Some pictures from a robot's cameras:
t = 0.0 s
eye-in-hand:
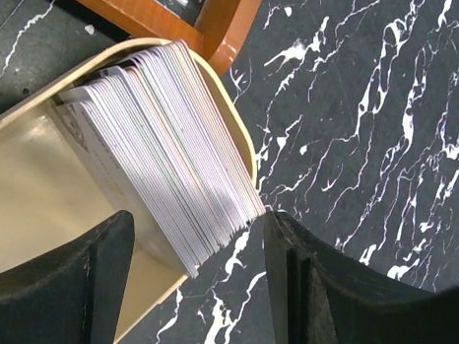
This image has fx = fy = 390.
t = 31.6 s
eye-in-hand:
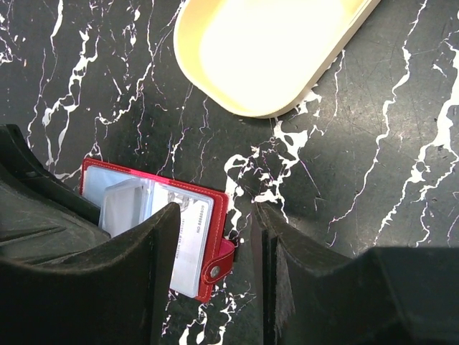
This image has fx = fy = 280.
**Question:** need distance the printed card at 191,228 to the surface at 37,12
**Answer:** Estimated: 274 millimeters.

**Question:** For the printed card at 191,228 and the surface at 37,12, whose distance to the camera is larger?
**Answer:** The surface at 37,12 is farther.

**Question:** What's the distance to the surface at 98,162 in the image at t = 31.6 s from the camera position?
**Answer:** Looks like 279 millimeters.

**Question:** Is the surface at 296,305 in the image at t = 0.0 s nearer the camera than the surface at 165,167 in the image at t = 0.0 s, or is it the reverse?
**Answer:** Going with the surface at 296,305 in the image at t = 0.0 s.

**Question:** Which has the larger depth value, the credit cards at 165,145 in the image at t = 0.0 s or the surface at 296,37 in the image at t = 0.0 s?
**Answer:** The farther one is the surface at 296,37 in the image at t = 0.0 s.

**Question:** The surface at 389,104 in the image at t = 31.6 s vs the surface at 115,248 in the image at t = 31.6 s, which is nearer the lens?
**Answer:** the surface at 115,248 in the image at t = 31.6 s

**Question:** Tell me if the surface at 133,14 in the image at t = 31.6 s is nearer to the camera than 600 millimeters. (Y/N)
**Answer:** Y

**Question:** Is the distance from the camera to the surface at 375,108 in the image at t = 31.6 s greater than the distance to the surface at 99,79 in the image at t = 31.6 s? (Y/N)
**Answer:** N

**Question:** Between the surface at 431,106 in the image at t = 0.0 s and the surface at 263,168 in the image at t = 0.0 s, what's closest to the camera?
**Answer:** It looks like the surface at 263,168 in the image at t = 0.0 s is nearer.

